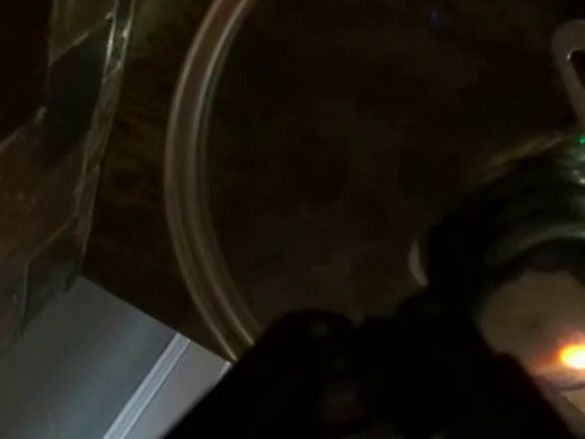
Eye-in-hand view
**Question:** I want to know how far the spot at 66,60 is from the camera. Use centimeters.
**Answer:** Approximately 37.4 centimeters

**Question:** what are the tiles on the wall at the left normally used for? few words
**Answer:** covering and protecting the wall

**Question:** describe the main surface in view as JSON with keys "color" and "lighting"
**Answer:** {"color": "dark brown", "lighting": "dim"}

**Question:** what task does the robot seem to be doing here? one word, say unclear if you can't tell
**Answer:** unclear

